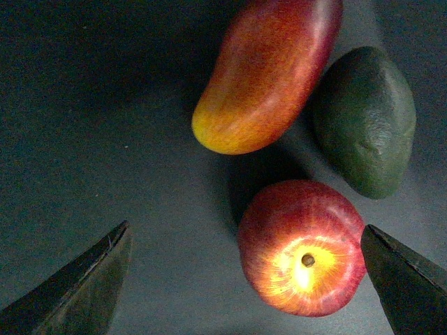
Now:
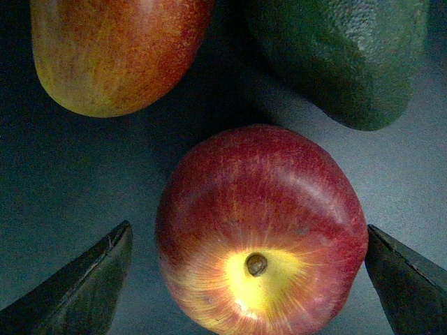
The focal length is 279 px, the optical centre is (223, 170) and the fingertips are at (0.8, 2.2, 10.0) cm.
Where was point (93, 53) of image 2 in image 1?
[245, 121]
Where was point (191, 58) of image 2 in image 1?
[283, 133]
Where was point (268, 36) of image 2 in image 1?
[330, 133]
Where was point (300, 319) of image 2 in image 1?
[329, 299]
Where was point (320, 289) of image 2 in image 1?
[344, 280]
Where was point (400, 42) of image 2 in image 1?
[398, 154]
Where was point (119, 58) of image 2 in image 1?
[256, 126]
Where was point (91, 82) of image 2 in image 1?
[235, 134]
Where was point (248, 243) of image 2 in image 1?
[314, 241]
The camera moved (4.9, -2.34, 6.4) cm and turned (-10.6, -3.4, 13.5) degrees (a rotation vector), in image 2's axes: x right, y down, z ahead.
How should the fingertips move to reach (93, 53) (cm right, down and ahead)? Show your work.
Same point in image 1: (245, 121)
Lens distortion: small
Corrected for the turn = (245, 121) rotated by (10.6, 3.4, -13.5) degrees = (244, 59)
Disparity in x = 244 − 93 = 151 px
Pixels from centre = 244 − 223 = 21 px
Depth = (focal length × move right − pixels from centre × move ahead) ÷ disparity = (279 × 4.9 − 21 × 6.4) ÷ 151 = (1367.1 − 134.4) ÷ 151 = 1232.7 ÷ 151 = 8.2 cm
Right of the camera = (x − centre x) × depth ÷ focal length = (93 − 223) × 8.2 ÷ 279 = -3.8 cm
Down from the camera = (y − centre y) × depth ÷ focal length = (53 − 170) × 8.2 ÷ 279 = -3.4 cm
From the fingertips = (right, down, depth) − fingertips = (-3.8, -3.4, 8.2) − (0.8, 2.2, 10.0) = (-4.6, -5.6, -1.8) cm
Between the fingers? no
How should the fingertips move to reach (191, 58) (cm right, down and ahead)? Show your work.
Same point in image 1: (283, 133)
Lens distortion: small
Corrected for the turn = (283, 133) rotated by (10.6, 3.4, -13.5) degrees = (286, 62)
Disparity in x = 286 − 191 = 95 px
Pixels from centre = 286 − 223 = 63 px
Depth = (focal length × move right − pixels from centre × move ahead) ÷ disparity = (279 × 4.9 − 63 × 6.4) ÷ 95 = (1367.1 − 403.2) ÷ 95 = 963.9 ÷ 95 = 10.1 cm
Right of the camera = (x − centre x) × depth ÷ focal length = (191 − 223) × 10.1 ÷ 279 = -1.2 cm
Down from the camera = (y − centre y) × depth ÷ focal length = (58 − 170) × 10.1 ÷ 279 = -4.1 cm
From the fingertips = (right, down, depth) − fingertips = (-1.2, -4.1, 10.1) − (0.8, 2.2, 10.0) = (-2.0, -6.3, 0.1) cm
Between the fingers? no
